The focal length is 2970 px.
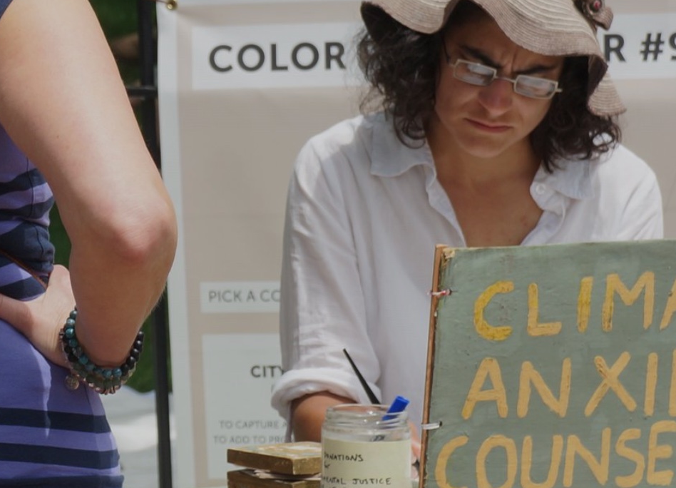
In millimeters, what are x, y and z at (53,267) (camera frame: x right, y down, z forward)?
(-302, 25, 3145)

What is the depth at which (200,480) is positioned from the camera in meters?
6.18

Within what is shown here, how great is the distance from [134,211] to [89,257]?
0.09 m

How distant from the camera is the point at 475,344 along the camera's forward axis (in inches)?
123

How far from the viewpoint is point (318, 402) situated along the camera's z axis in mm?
4560

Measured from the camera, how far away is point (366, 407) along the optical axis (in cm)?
344

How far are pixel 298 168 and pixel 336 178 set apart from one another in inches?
3.0

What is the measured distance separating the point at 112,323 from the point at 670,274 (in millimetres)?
714

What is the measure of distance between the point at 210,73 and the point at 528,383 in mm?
2862

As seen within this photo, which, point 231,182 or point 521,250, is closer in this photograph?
point 521,250

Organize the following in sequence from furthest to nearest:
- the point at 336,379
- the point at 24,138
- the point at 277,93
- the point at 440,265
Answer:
the point at 277,93
the point at 336,379
the point at 440,265
the point at 24,138

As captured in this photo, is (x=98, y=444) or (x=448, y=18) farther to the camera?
(x=448, y=18)

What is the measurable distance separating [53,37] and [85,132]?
0.10 m

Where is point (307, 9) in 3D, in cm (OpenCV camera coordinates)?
(-6, -46, 586)

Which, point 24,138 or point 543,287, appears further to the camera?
point 543,287

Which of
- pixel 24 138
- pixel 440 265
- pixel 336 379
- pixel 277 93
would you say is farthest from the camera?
pixel 277 93

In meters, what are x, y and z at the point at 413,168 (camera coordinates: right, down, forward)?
(0.13, -0.13, 4.96)

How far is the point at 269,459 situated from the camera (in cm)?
359

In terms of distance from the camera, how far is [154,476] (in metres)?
9.13

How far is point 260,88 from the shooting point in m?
5.93

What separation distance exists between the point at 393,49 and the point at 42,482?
2222 millimetres

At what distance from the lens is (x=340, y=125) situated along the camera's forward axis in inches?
201

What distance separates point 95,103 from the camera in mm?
2568
